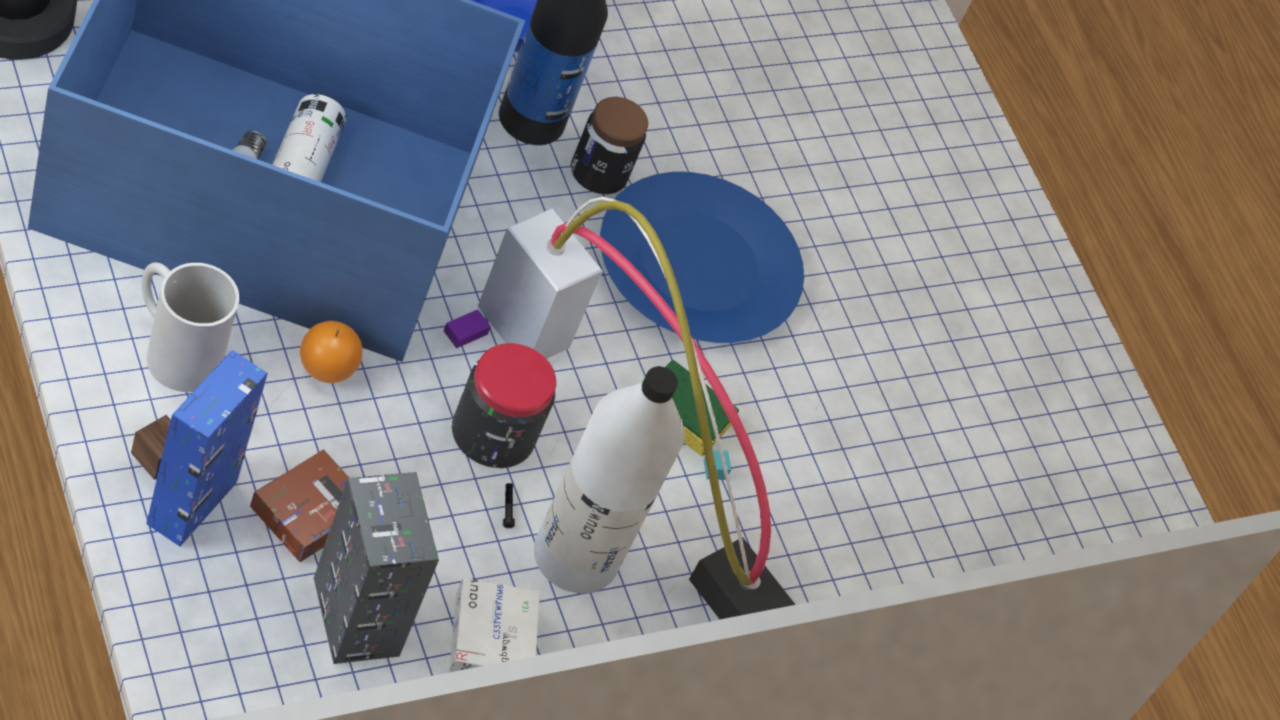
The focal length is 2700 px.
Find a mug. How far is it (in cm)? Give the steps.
Pixel: (188, 322)
Edge pixels: (152, 327), (231, 327)
Span in pixels = 231 - 152 = 79 px
Physical span ≈ 7.9 cm
Distance from the camera = focal length * physical span / span in pixels = 2700 * 7.9 / 79 = 270.0 cm
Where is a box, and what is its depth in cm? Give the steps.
Pixel: (302, 504)
Edge pixels: (274, 532), (343, 471)
Span in pixels = sqrt((343 - 274)^2 + (532 - 471)^2) = 92 px
Physical span ≈ 9.3 cm
Distance from the camera = focal length * physical span / span in pixels = 2700 * 9.3 / 92 = 272.9 cm
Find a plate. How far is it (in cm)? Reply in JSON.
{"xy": [708, 255], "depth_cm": 294.0}
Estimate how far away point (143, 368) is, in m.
2.665
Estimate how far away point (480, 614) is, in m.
2.573
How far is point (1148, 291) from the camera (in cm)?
429.4
